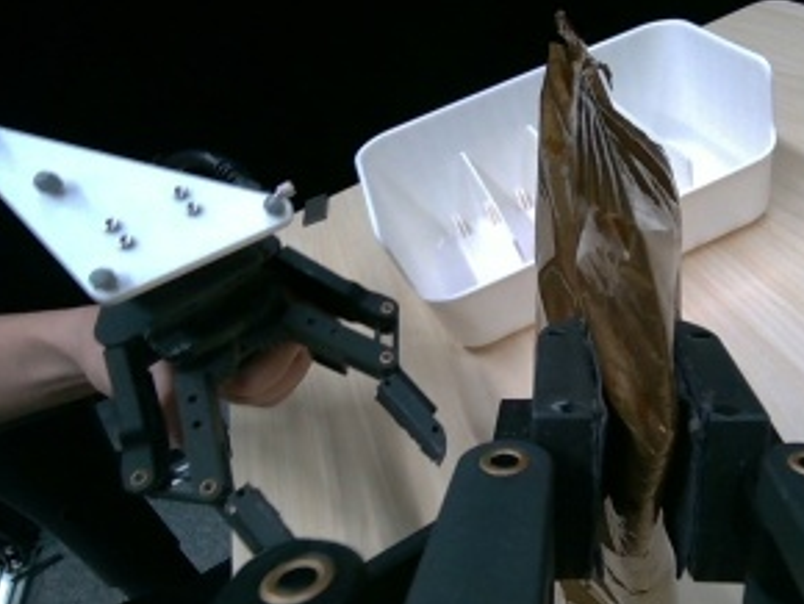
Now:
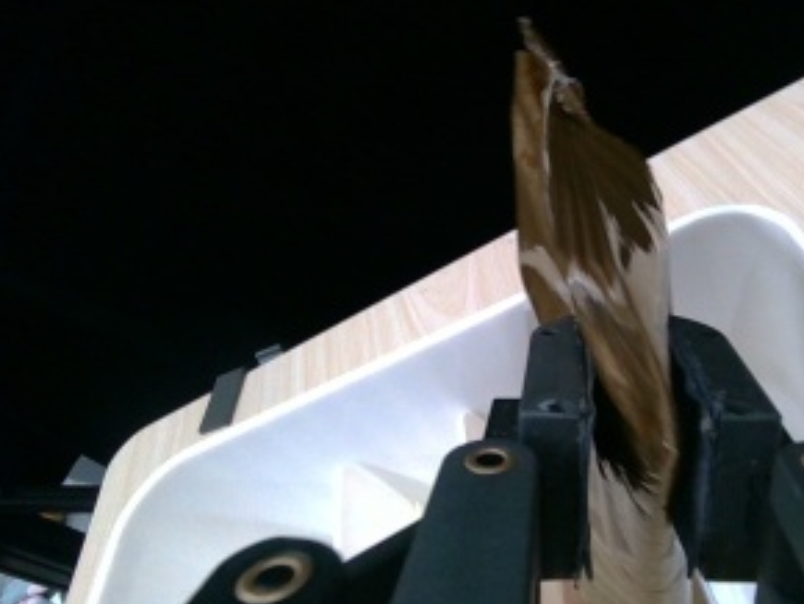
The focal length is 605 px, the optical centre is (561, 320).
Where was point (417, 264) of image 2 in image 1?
hidden
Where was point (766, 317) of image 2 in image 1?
[676, 88]
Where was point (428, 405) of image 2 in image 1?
[510, 121]
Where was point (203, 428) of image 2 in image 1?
[304, 223]
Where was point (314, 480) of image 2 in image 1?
[442, 168]
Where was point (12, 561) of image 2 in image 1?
out of view
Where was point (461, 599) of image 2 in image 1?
on the gripper
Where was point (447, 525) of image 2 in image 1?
on the gripper
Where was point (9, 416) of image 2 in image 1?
out of view
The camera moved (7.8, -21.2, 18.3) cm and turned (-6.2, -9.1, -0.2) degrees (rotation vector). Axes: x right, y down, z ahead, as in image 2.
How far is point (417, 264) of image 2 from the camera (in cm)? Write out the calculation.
Match in image 1: hidden, so can't triangulate
Depth ≈ 101.2 cm
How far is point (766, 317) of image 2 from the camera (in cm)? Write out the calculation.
Match in image 1: (676, 88)
Lens distortion: small
With the camera's turn undone = (676, 88) rotated by (6.2, 9.1, 0.2) degrees = (789, -3)
Shift in y = -3 - 317 = -320 px
Pixels from centre = -3 - 320 = -323 px
Depth = (focal length · move down - pixels from centre · move ahead) / shift = (605 · (-21.2) - (-323) · 18.3) / (-320) = (-12826 - (-5910.9)) / (-320) = -6915.1 / (-320) = 21.6 cm
